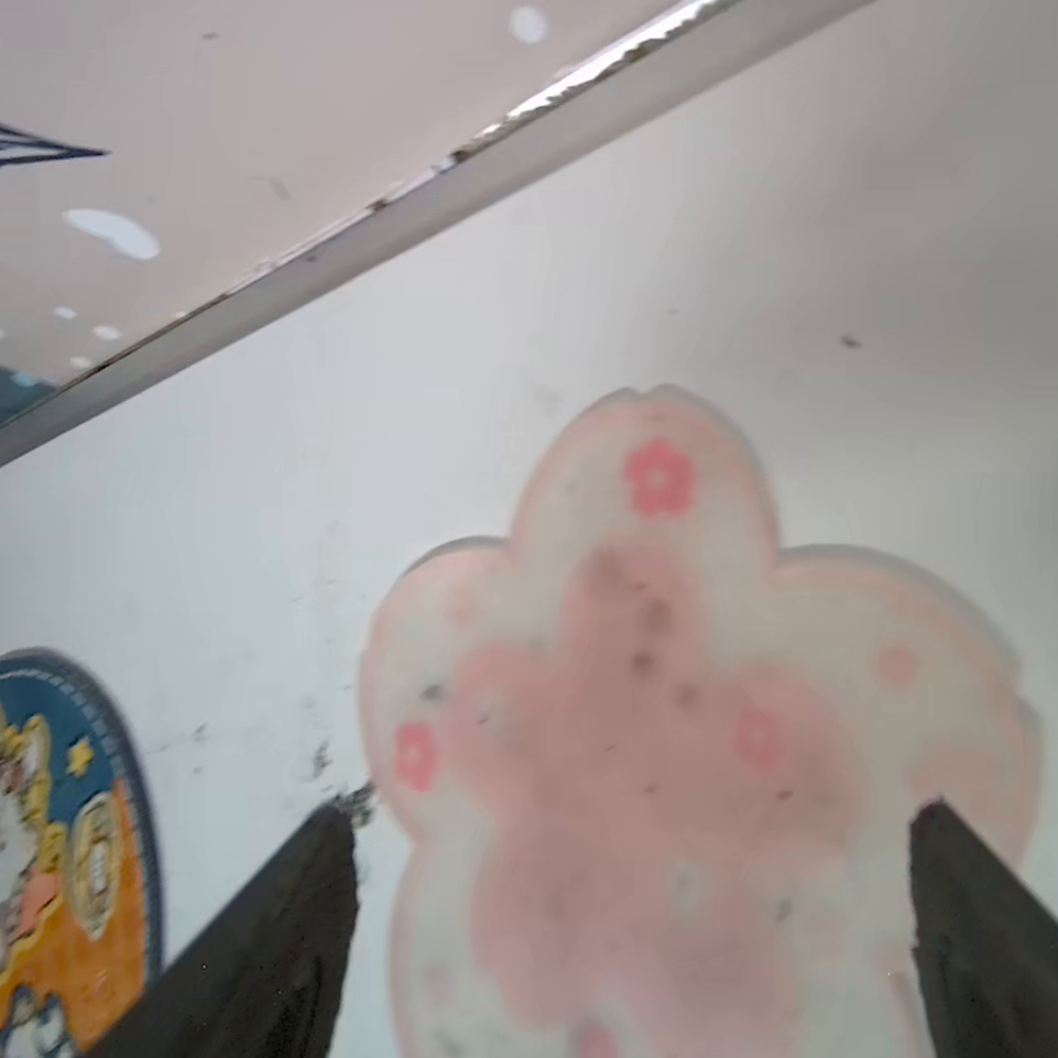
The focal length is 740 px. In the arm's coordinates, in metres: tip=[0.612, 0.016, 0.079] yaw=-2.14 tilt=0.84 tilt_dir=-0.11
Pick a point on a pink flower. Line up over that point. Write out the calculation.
Pink flower: at (632, 811)
Spot straight below the gripper: (767, 772)
Gap right in the picture ≈ -0.030 m
Gap up in the picture ≈ -0.010 m
Picture right, in the arm's axes = (cos(yaw), sin(yaw)) = (cos(-2.14), sin(-2.14)) = (-0.539, -0.842)
Picture up, in the arm's axes = (-sin(yaw), cos(yaw)) = (0.842, -0.539)
Move = gap right × picture right + gap up × picture up = -0.030 × (-0.539, -0.842) + (-0.010) × (0.842, -0.539) = (0.008, 0.031) m
Goal = tip + move = (0.612, 0.016) + (0.008, 0.031) = (0.620, 0.047) m
Length of the move = √(0.008² + 0.031²) = 0.032 m
Already lined up (within 0.02 m)? 0.032 ≥ 0.02, so no
